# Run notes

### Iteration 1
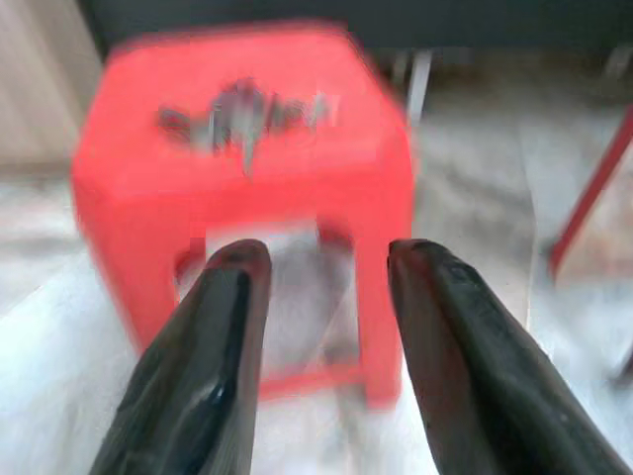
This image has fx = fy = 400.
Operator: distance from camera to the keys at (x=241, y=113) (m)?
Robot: 0.307 m.

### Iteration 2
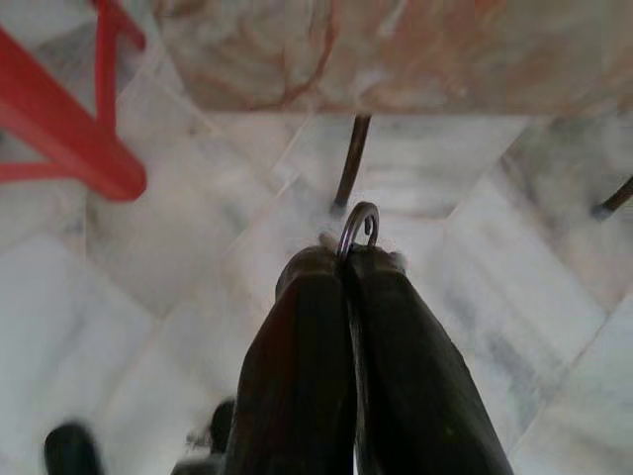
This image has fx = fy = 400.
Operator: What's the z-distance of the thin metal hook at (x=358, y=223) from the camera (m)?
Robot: 0.099 m.
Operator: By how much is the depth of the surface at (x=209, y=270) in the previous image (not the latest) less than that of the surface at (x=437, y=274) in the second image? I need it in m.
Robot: 0.623 m.
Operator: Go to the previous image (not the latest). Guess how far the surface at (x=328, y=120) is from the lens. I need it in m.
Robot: 0.314 m.
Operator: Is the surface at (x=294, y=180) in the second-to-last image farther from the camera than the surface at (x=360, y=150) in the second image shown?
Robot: No.
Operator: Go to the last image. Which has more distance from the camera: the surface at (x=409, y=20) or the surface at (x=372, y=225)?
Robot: The surface at (x=409, y=20).
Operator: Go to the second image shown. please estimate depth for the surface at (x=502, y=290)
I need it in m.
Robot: 0.699 m.
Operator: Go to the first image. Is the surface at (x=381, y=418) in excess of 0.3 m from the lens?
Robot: Yes.
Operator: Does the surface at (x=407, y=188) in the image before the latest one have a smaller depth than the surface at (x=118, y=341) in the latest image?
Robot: Yes.
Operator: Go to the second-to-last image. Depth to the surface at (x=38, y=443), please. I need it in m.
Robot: 0.577 m.
